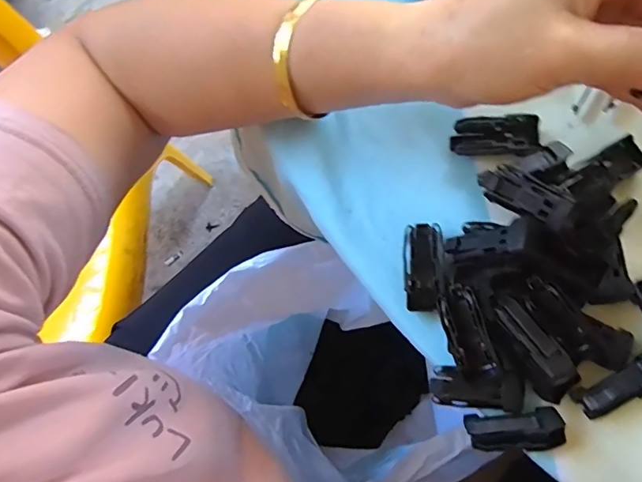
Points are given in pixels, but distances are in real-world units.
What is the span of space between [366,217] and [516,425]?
133mm

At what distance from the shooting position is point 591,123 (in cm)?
26.7

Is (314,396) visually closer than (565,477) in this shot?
No

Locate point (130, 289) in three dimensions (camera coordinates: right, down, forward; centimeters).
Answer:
(-28.1, 7.2, 74.3)

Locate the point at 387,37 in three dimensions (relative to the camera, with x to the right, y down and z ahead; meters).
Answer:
(0.027, -0.081, 0.192)

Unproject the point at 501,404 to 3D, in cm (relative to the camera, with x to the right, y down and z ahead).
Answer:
(9.1, 8.2, 23.7)

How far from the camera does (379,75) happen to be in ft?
0.683

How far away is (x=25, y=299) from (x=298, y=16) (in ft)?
0.557

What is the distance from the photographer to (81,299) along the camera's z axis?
75.2cm

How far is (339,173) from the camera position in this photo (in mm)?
279

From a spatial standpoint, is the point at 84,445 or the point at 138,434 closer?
the point at 84,445

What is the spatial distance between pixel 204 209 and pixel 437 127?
0.951 m

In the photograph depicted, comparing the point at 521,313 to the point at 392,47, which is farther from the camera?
the point at 521,313

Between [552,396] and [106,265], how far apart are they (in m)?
0.667

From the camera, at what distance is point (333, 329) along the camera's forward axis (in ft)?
2.222

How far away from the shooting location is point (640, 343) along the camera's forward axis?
0.771 ft

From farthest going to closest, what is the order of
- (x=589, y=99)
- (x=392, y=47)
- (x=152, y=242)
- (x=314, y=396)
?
(x=152, y=242) > (x=314, y=396) > (x=589, y=99) > (x=392, y=47)

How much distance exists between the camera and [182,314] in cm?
41.9

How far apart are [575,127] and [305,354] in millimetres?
437

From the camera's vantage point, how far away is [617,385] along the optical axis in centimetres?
22.8

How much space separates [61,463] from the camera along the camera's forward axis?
0.202 m

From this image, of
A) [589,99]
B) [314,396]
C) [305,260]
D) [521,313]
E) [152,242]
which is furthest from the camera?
[152,242]

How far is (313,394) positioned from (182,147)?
75.0 cm
